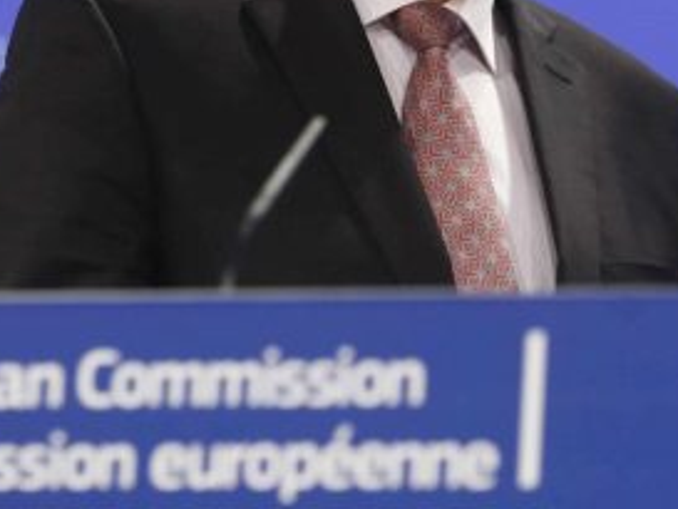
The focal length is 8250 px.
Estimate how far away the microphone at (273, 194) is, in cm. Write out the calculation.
Edges: (318, 115), (218, 289)
Actual size across the line of sight ≈ 11.1 cm
Size in pixels = √((318 - 218)² + (289 - 115)²) = 201 px
Depth = focal length · actual size / size in pixels = 8250 · 11.1 / 201 = 455.6 cm
